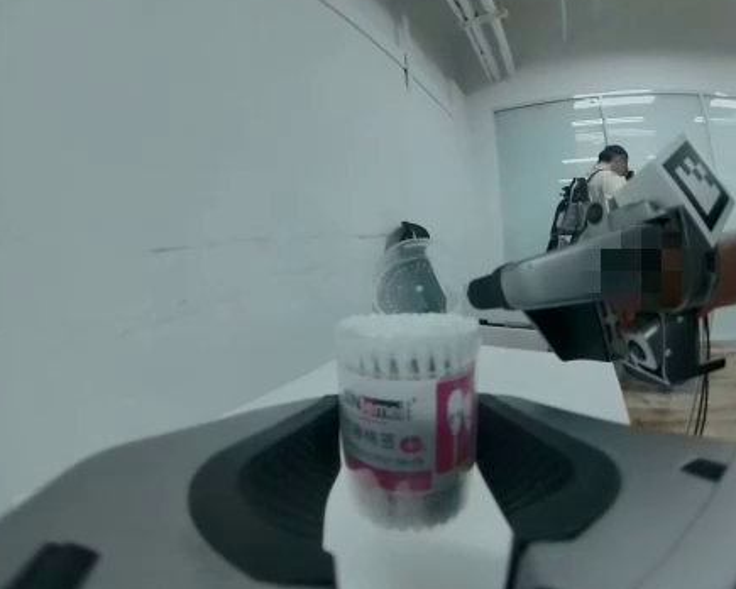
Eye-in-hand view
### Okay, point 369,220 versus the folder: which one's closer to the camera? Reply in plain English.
I don't see any folder in this image.

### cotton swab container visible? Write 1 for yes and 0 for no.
1

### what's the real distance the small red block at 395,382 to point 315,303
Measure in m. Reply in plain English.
I don't see any small red block in this image.

